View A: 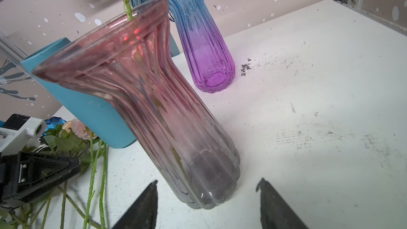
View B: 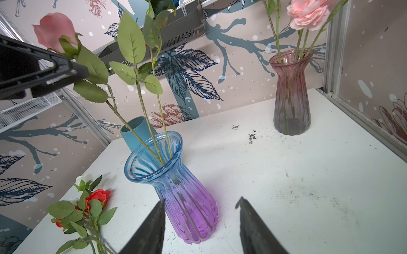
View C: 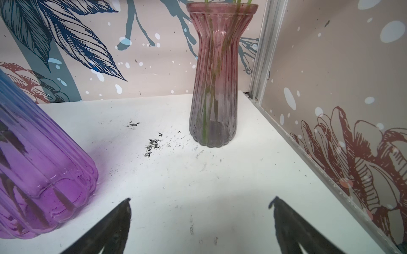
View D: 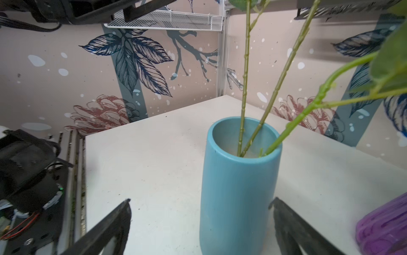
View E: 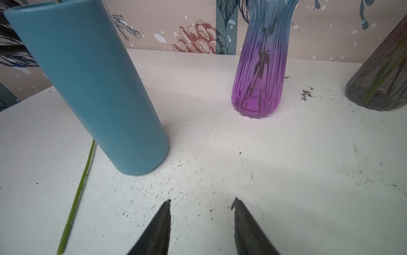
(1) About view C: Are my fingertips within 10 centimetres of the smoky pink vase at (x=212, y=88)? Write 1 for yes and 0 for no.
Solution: 0
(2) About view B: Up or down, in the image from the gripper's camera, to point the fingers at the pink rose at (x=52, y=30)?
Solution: up
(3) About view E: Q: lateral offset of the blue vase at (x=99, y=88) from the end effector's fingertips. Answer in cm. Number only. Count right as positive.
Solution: -10.6
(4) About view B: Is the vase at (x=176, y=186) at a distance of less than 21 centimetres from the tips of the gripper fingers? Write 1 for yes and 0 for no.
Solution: 1
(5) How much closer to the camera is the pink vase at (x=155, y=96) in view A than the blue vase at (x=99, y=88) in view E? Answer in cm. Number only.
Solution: 2.7
